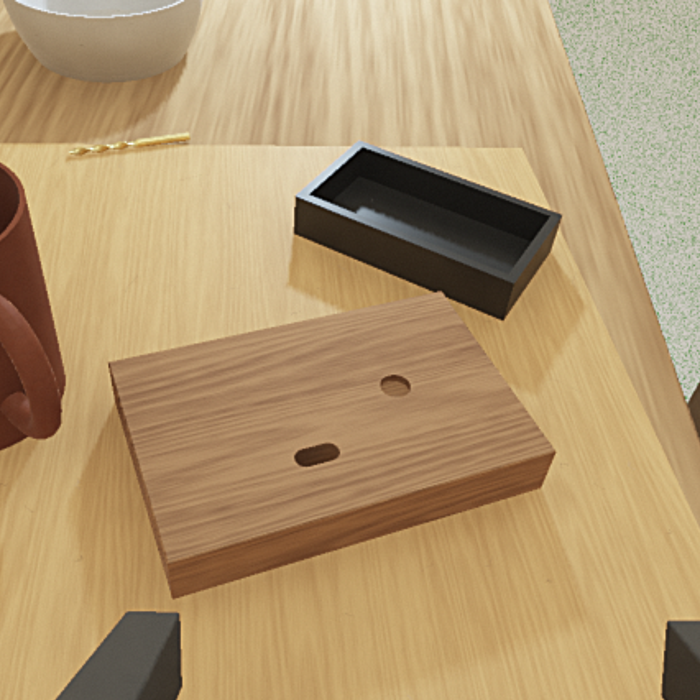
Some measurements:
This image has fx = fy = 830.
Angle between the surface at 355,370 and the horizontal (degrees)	0
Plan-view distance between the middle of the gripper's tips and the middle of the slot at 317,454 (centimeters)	12.6
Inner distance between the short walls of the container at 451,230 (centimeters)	10.4
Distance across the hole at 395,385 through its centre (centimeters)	1.2
